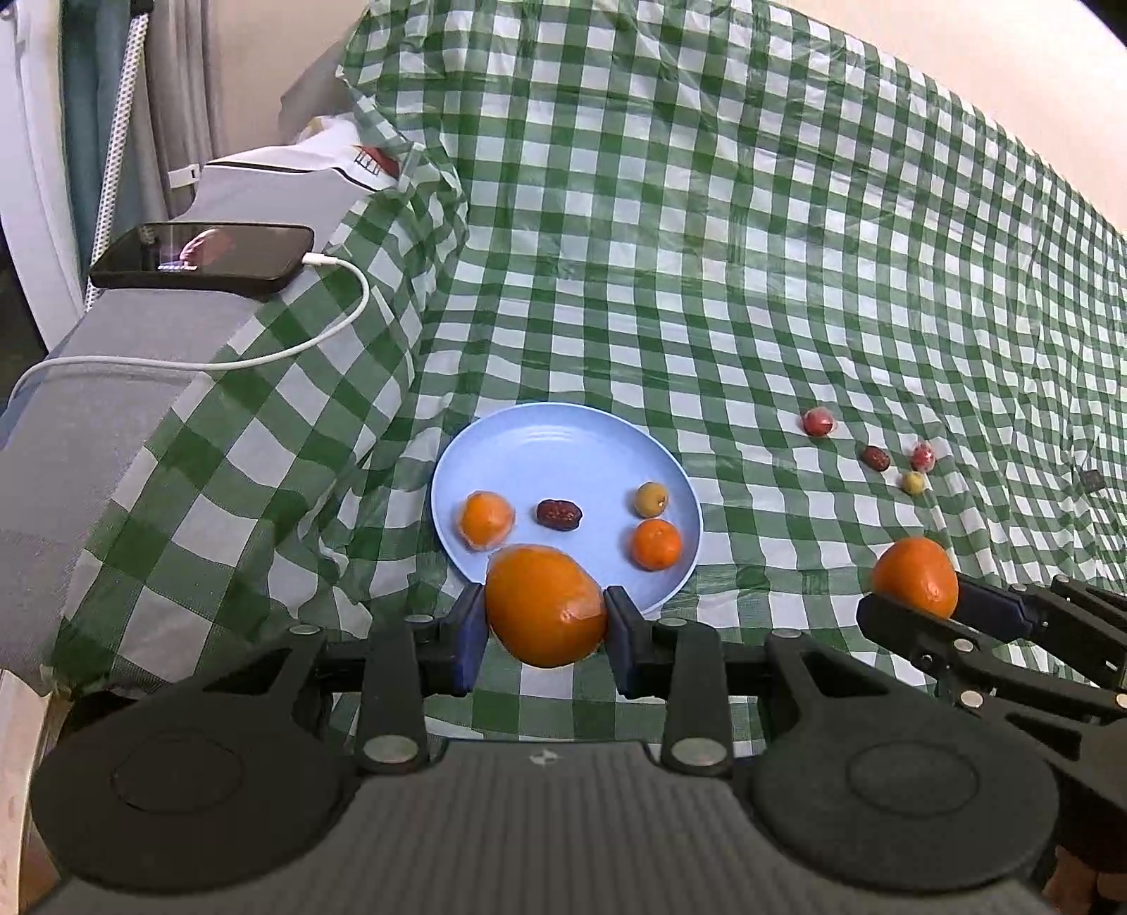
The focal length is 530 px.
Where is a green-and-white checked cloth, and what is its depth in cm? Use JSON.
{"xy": [698, 220], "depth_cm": 60.7}
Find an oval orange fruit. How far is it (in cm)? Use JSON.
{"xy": [546, 611], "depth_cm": 13.1}
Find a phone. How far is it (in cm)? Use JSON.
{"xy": [244, 258], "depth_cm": 27.9}
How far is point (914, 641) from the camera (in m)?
0.14
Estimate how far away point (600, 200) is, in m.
0.59
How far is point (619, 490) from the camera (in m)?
0.41
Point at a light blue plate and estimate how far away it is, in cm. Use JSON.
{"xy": [530, 452], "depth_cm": 42.0}
